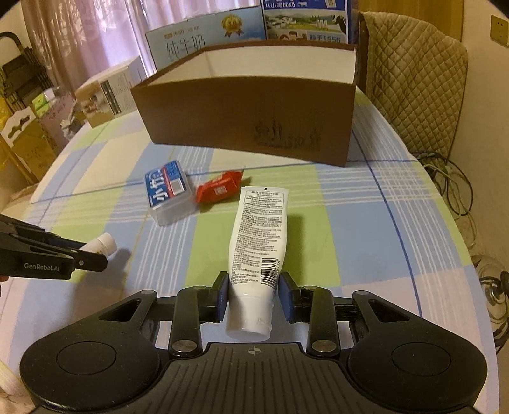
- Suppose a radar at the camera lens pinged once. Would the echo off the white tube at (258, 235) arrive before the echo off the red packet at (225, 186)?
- Yes
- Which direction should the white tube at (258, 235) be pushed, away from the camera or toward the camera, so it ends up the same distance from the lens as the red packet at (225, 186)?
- Away from the camera
